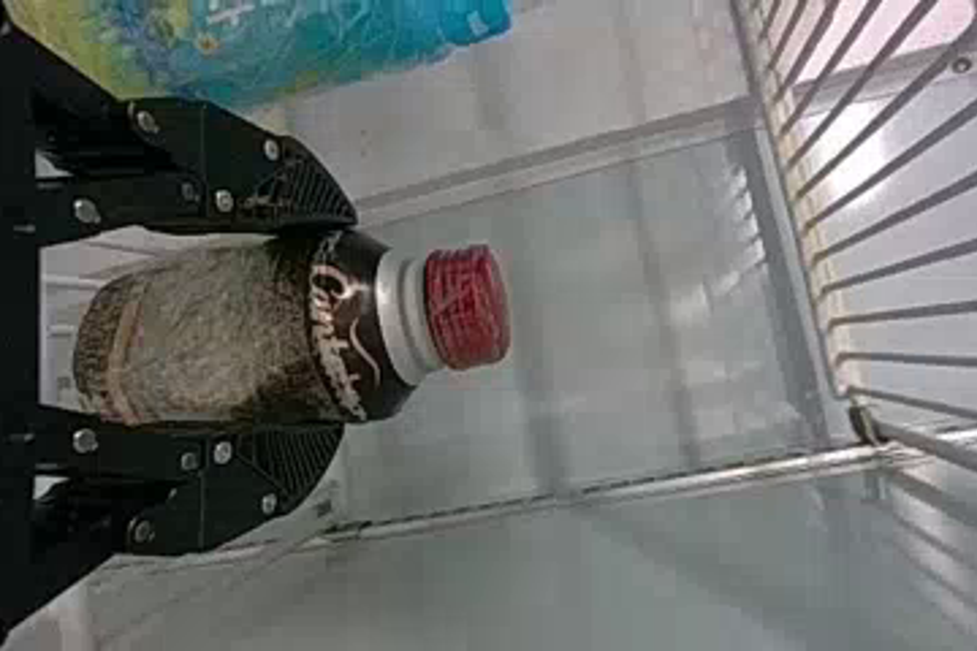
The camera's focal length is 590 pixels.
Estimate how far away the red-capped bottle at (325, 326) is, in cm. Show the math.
Real size: about 13.5 cm
Edge pixels: (82, 326), (508, 326)
Size in pixels = 508 - 82 = 426 px
Distance from the camera = focal length * real size / size in pixels = 590 * 13.5 / 426 = 18.7 cm
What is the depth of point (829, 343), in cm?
29.4
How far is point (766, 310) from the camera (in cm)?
31.8
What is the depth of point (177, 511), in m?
0.12
